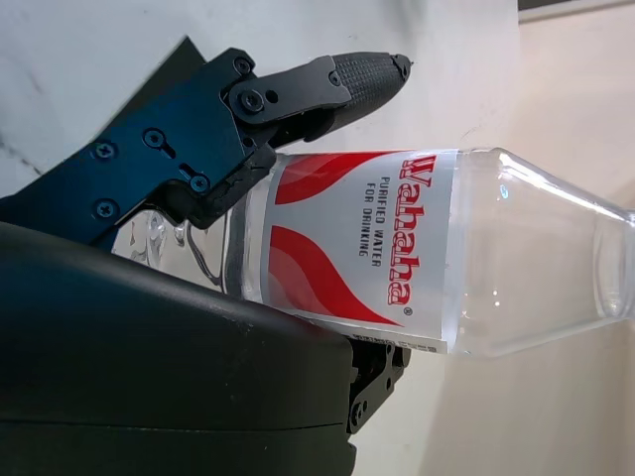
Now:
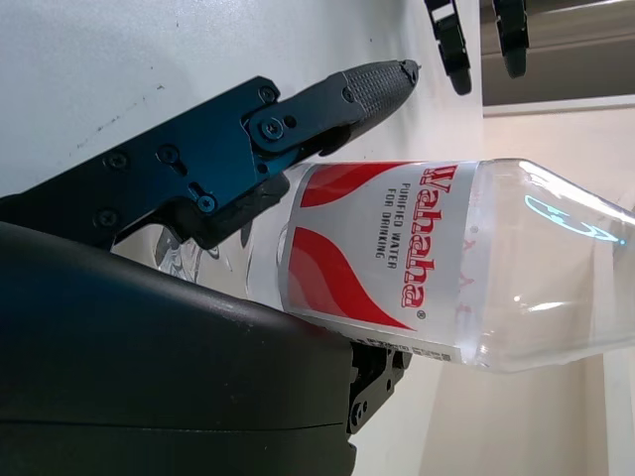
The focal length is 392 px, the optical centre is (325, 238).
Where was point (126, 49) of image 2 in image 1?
out of view
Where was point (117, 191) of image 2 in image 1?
moved
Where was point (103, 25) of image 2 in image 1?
out of view
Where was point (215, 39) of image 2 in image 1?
out of view
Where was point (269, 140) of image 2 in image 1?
moved
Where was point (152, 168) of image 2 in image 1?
moved
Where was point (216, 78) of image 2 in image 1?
out of view
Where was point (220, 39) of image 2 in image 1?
out of view
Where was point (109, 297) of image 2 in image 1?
on the gripper
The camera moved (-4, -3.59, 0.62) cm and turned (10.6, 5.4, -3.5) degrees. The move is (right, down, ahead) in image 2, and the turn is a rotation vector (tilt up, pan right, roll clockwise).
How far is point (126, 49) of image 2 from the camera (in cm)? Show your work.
Same point in image 1: out of view, so can't triangulate
Estimated depth: about 13.7 cm
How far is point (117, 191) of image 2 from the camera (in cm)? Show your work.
Same point in image 1: it moved, so can't triangulate
Estimated depth: about 6.8 cm
